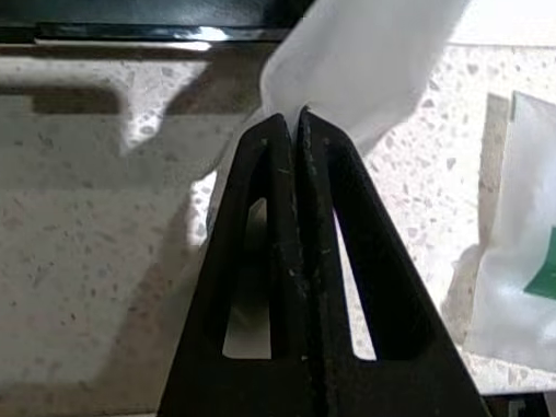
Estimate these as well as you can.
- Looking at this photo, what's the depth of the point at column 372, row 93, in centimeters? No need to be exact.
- Roughly 15 cm.
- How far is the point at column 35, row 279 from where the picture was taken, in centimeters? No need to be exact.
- I'd say 23 cm.
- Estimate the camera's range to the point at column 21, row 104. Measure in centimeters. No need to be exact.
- Roughly 23 cm from the viewpoint.
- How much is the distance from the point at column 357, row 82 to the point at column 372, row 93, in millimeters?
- I'd say 4 mm.
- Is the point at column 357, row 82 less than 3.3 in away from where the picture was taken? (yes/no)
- No.
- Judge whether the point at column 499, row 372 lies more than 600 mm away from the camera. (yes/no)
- No.
